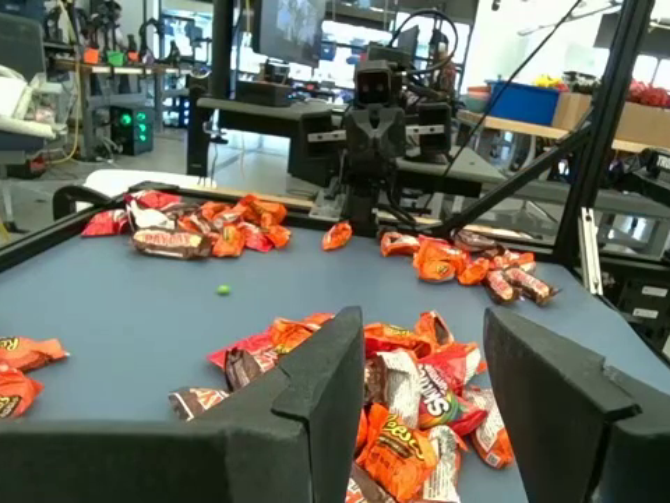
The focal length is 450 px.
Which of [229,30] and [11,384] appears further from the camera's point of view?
[229,30]

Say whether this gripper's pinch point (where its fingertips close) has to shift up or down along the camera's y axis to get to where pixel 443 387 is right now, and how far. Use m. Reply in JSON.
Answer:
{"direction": "down", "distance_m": 0.084}

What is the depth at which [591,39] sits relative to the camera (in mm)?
4125

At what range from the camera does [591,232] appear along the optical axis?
68.7 cm

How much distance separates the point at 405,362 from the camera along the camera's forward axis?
1.108ft

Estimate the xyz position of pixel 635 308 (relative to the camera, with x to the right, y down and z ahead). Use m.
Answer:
(0.529, 0.100, 0.739)

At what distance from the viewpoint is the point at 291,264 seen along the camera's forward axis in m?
0.608

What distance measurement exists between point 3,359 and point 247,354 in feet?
0.560

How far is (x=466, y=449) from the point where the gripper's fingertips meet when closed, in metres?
0.249

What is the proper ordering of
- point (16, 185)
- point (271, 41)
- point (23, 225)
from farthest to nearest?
point (16, 185) > point (23, 225) > point (271, 41)

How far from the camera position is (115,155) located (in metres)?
4.664

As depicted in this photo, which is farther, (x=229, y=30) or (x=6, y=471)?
(x=229, y=30)

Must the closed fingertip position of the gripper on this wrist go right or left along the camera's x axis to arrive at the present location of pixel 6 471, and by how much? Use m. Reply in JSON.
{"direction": "left", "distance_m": 0.048}

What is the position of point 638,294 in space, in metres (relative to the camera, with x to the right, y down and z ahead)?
(0.528, 0.074, 0.730)

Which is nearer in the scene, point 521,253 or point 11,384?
point 11,384

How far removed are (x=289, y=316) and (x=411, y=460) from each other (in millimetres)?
236

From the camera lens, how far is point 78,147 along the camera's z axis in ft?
13.909

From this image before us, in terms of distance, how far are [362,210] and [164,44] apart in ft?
16.445

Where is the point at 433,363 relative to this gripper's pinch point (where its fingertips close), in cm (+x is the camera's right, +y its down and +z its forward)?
(6.1, 7.5, 26.6)

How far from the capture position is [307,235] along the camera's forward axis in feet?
2.372

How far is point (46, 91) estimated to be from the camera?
121.72 inches

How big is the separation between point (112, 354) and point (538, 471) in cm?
38.8

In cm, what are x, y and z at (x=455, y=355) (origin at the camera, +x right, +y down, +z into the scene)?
(10.5, 9.0, 38.2)

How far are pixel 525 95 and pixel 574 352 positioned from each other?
7.653 feet

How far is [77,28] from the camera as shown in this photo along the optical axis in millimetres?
3935

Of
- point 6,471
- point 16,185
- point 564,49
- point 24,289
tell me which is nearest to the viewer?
point 6,471

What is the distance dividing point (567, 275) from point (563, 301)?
4.35 inches
